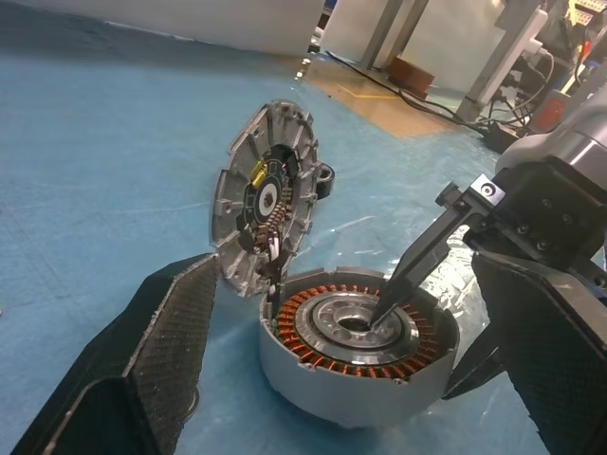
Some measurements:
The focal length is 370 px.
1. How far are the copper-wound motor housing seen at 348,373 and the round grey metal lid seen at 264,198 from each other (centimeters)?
About 8.4 cm.
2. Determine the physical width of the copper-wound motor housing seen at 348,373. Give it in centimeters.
I'd say 8.8 cm.
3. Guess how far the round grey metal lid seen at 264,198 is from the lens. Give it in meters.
The camera is 0.172 m from the round grey metal lid seen at 264,198.
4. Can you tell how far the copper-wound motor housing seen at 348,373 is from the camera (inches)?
6.0 in, roughly.
